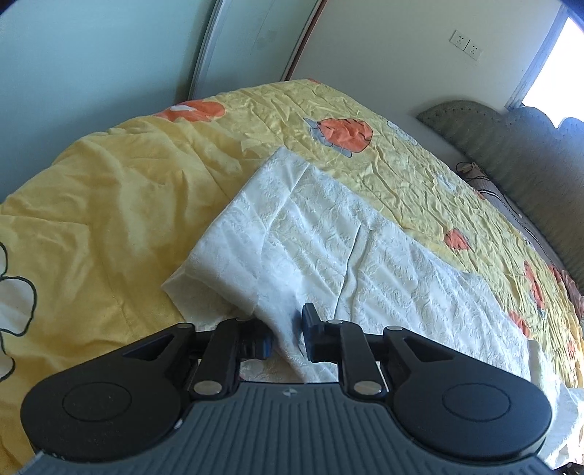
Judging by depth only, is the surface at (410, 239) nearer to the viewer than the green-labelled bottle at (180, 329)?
not in view
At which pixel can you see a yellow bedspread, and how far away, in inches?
(109, 204), 6.3in
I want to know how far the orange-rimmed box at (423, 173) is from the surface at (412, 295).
not in this picture
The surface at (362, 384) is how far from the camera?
2.5in
